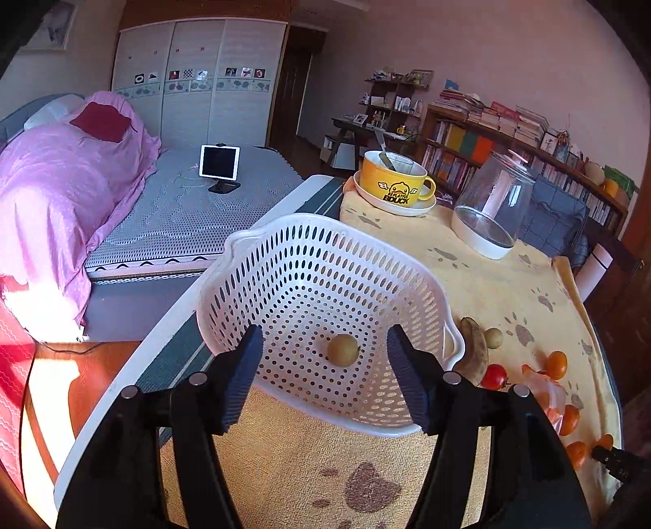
Q1. How far does the spot at (289,60) lie from the point of view of this shot, in centimetres? Digits only.
A1. 377.9

Q2. The spot at (327,132) or the spot at (304,197): which one is farther away from the camera?
A2. spot at (327,132)

Q3. Give the depth of the spot at (130,226) relative to the camera. (Unit: centimetres) Digits only.
A3. 82.0

